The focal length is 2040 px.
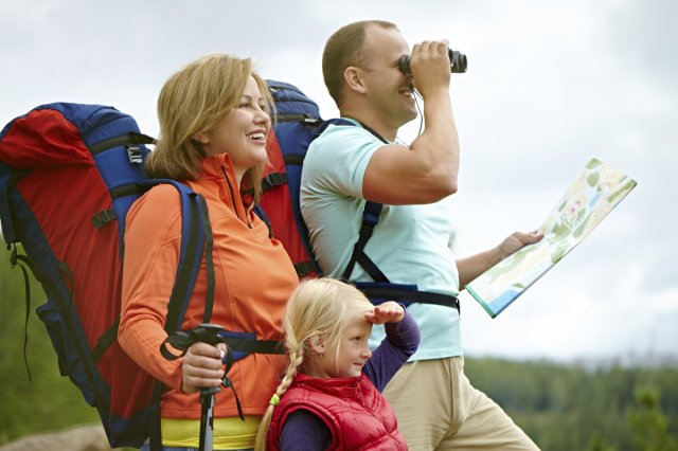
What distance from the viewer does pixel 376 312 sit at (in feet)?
16.7

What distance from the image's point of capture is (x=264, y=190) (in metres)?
6.14

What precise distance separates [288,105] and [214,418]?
192 cm

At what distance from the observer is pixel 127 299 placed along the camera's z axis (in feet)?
15.5

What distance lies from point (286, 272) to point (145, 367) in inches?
30.9

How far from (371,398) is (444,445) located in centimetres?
127

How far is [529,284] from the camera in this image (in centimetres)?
623

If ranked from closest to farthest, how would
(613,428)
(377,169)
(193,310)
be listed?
(193,310), (377,169), (613,428)

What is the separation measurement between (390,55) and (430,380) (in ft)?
4.14

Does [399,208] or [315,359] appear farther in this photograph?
[399,208]

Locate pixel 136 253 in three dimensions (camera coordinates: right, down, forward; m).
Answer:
(-0.48, 0.07, 4.79)

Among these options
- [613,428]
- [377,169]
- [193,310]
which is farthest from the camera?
[613,428]

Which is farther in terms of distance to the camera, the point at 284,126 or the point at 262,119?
the point at 284,126

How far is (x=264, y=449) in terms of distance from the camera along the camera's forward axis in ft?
16.0

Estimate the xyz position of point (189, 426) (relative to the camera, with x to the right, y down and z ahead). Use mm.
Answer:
(-357, 478, 4844)

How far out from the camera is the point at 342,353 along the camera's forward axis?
5125 mm

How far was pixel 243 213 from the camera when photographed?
5328 millimetres

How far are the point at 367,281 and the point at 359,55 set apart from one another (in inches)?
42.8

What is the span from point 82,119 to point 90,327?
58 centimetres

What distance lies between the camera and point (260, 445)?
4875 millimetres

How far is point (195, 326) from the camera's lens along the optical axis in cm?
486

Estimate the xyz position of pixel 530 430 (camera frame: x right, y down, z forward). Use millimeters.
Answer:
(4369, 4684, 46500)
